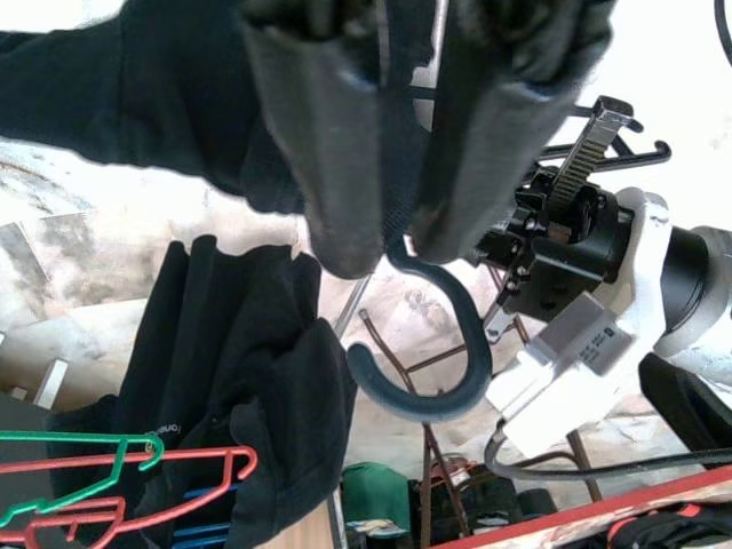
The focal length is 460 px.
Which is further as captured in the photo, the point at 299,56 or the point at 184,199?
the point at 184,199

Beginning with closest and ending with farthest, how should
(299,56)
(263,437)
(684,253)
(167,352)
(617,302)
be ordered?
(299,56) → (617,302) → (684,253) → (263,437) → (167,352)

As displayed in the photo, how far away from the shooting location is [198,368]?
782mm

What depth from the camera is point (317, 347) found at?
2.726 ft

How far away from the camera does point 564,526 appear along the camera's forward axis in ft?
2.977

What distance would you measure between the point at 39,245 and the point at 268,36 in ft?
4.041

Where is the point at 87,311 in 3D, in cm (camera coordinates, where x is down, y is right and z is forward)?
(8.0, -74.0, 120.7)

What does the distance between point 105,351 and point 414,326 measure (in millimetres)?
932

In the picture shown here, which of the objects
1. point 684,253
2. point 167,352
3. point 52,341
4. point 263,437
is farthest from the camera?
point 52,341

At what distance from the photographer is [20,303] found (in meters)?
1.164

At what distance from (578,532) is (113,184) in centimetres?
123.1

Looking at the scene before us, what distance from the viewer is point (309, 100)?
0.224 ft

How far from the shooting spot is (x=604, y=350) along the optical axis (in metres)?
0.152

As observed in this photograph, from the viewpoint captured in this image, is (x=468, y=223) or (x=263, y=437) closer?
(x=468, y=223)

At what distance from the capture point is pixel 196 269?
2.941 ft

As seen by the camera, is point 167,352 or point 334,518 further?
point 334,518

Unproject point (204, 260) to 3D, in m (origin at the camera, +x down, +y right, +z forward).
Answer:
(-0.043, -0.323, 0.913)

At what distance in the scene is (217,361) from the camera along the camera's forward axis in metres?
0.807

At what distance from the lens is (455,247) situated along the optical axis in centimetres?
9.2

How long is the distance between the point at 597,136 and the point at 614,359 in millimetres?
97

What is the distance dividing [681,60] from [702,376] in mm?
991

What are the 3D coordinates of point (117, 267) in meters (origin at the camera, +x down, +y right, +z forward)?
(-0.036, -0.606, 1.109)

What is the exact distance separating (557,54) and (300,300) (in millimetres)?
893
